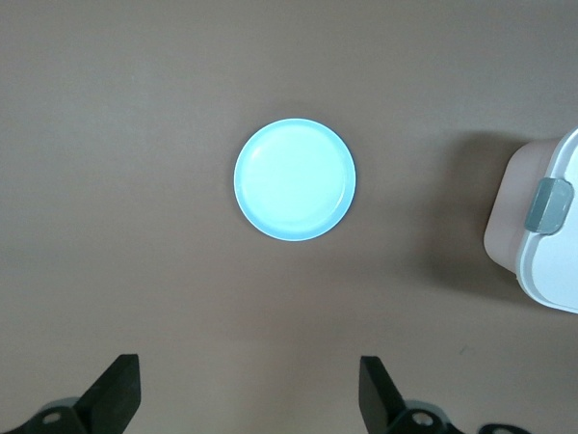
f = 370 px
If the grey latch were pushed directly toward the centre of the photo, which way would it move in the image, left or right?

Left.

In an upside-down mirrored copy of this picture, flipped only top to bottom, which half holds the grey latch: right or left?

Right.

